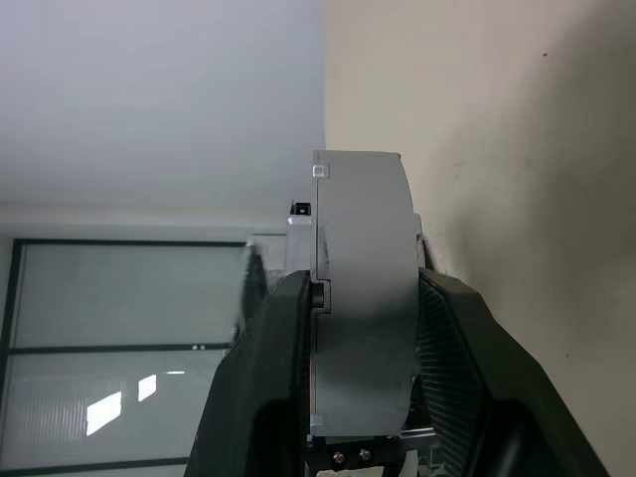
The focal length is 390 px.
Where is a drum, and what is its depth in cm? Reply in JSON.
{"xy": [363, 279], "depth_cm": 8.7}
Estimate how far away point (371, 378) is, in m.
0.092
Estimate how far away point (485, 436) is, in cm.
6.4
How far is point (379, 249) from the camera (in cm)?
9.0
